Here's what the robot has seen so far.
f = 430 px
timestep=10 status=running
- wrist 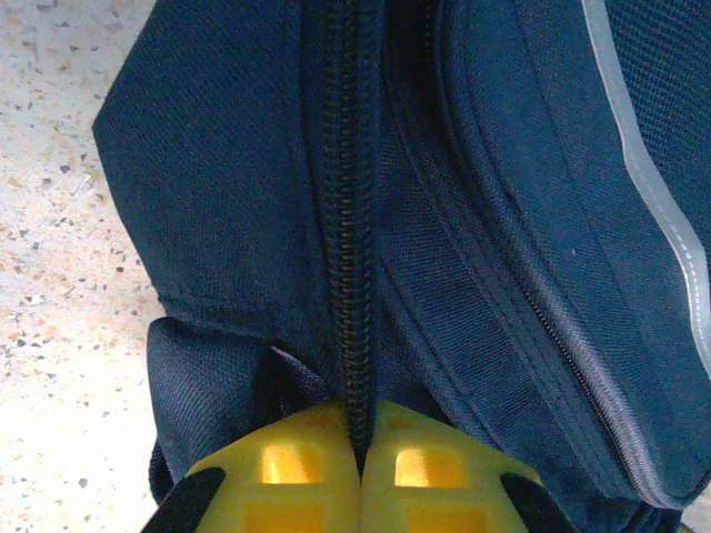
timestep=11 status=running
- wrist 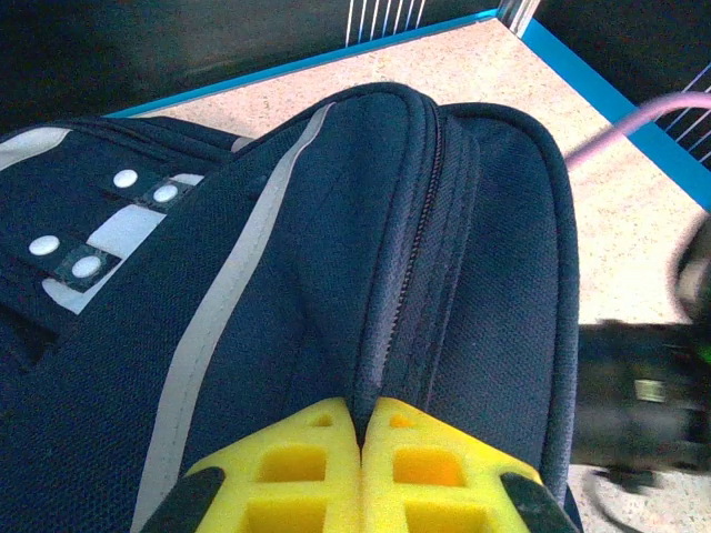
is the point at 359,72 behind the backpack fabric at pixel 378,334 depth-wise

yes

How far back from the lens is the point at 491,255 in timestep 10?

I'd say 10.9 centimetres.

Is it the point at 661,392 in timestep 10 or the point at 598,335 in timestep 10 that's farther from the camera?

the point at 661,392 in timestep 10

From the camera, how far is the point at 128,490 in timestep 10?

17.5 centimetres, roughly.

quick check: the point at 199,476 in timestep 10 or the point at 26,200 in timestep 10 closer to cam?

The point at 199,476 in timestep 10 is in front.

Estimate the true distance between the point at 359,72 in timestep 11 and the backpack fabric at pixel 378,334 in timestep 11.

Approximately 47.1 centimetres.

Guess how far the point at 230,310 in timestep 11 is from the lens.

Depth: 13.1 centimetres.

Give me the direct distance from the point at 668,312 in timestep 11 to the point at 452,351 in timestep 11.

The distance is about 40.3 centimetres.

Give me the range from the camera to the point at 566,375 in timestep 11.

Looks like 9.2 centimetres.

